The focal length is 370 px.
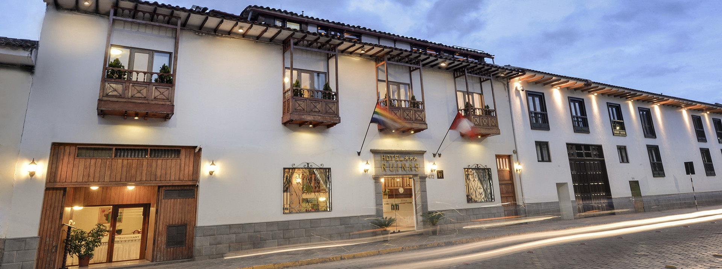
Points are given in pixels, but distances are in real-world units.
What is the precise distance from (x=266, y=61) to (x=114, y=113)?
544cm

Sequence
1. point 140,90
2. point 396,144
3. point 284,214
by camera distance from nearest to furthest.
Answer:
point 140,90 < point 284,214 < point 396,144

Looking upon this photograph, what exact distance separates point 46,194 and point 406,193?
13939mm

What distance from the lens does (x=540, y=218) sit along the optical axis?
19234mm

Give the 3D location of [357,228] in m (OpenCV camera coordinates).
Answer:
(-0.14, 3.77, 14.90)

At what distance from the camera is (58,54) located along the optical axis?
1152 cm

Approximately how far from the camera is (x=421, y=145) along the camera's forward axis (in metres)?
17.2

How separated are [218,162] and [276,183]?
7.14ft

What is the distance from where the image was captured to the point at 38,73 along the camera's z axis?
36.7 feet

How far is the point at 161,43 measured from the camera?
12.9 m

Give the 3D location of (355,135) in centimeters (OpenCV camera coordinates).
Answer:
(-21, 3, 1579)

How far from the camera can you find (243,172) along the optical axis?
13289 millimetres

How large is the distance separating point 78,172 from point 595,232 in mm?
17763

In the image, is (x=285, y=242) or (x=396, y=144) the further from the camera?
(x=396, y=144)

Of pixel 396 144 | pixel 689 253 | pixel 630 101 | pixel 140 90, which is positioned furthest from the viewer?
pixel 630 101

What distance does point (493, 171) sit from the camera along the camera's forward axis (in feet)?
61.5

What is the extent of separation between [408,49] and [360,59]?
400 centimetres

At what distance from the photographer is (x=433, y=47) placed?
67.9ft

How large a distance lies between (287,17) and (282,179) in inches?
293

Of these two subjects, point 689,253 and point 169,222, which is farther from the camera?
point 169,222

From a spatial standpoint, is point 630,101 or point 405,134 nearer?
point 405,134

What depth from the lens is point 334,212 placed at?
14641 mm

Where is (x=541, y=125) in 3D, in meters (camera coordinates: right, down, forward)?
(10.17, -0.49, 20.98)
